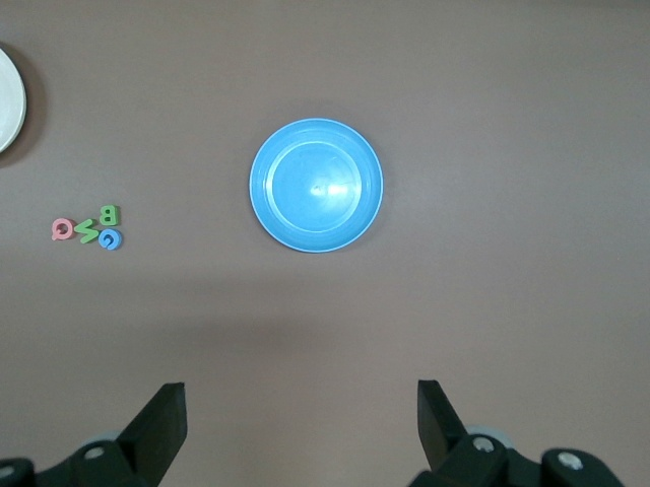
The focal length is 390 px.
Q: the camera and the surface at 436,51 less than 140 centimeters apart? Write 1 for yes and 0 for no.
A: 1
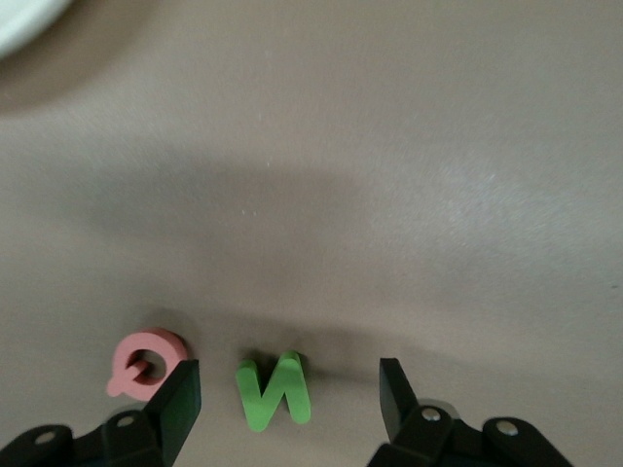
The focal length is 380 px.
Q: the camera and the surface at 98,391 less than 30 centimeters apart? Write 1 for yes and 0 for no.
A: 1
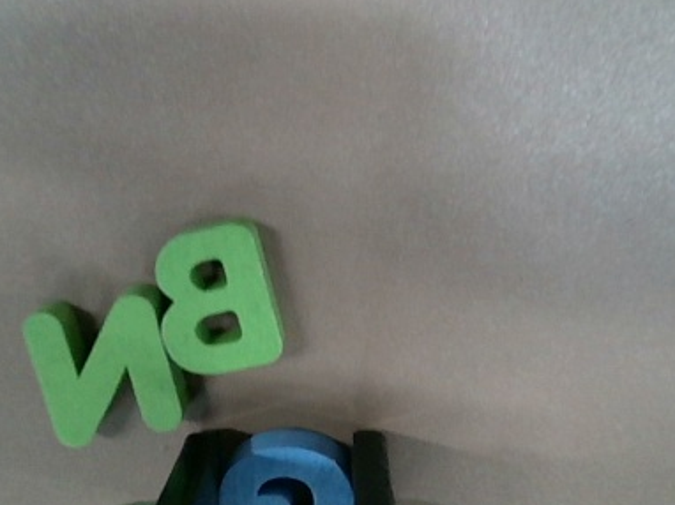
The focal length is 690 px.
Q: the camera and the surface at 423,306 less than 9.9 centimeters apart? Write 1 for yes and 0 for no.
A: 0
